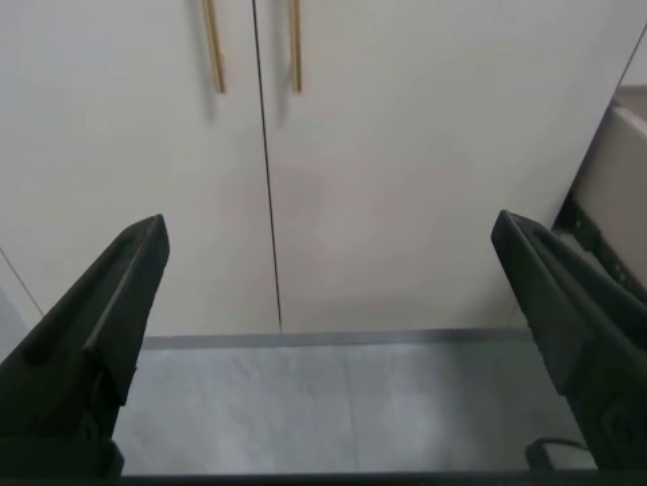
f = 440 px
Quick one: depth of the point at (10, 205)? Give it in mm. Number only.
561
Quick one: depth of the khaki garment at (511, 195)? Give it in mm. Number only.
not found
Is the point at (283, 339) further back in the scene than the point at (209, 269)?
yes
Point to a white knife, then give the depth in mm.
no white knife in view
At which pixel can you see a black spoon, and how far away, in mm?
no black spoon in this image
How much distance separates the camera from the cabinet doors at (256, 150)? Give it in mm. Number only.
545
